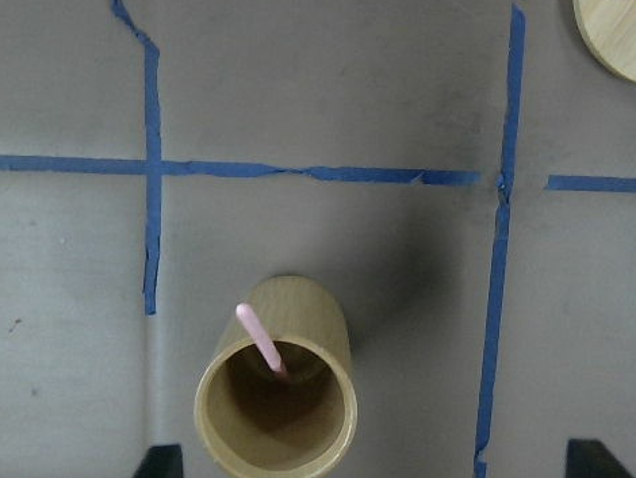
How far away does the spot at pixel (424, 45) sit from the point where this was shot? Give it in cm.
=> around 40.5 centimeters
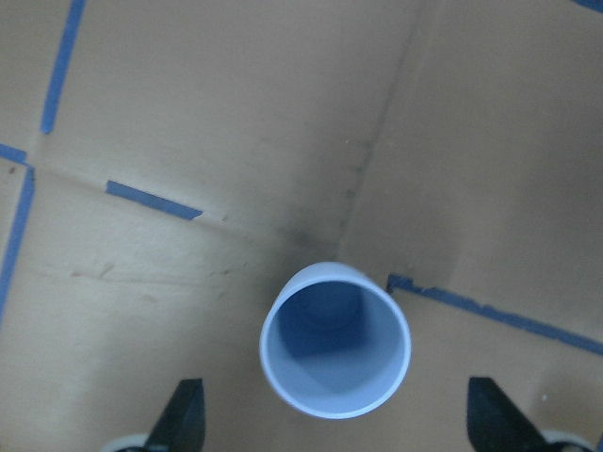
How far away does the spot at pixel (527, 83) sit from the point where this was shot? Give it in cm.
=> around 31.5 centimeters
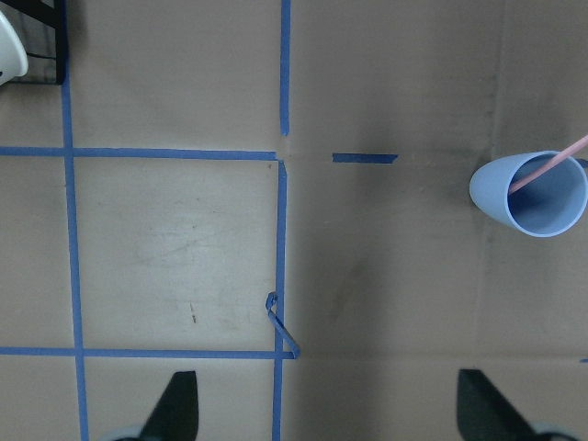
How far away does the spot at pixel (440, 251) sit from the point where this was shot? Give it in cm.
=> around 49.7 centimeters
